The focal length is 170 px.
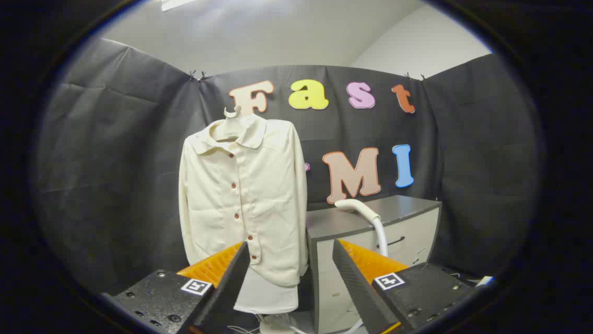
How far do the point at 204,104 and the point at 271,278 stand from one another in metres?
1.11

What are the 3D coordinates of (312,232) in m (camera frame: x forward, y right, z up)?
(0.473, 0.047, -0.222)

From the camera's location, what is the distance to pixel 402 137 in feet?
3.13

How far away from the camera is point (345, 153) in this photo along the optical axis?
927 mm

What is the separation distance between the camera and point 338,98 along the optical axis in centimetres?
94.3

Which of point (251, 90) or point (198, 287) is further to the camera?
point (251, 90)

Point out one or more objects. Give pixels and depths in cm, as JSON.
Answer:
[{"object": "steamer", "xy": [367, 214], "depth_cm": 49.6}, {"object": "cream shirt", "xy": [244, 198], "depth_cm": 47.9}]

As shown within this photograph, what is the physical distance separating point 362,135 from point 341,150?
0.565 feet

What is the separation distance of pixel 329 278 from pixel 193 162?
2.012 feet

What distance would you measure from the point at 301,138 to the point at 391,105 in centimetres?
68.4

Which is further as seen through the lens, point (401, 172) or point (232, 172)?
point (401, 172)

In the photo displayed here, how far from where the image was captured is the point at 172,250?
1.656ft

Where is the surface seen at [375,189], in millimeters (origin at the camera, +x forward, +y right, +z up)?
(930, 468, -148)

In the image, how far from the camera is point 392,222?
0.45m

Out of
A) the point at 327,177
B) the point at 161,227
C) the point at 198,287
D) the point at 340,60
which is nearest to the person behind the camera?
the point at 198,287

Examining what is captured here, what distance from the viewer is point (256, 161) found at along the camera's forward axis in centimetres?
49.6

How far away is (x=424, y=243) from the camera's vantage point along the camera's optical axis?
465mm

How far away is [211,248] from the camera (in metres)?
0.43
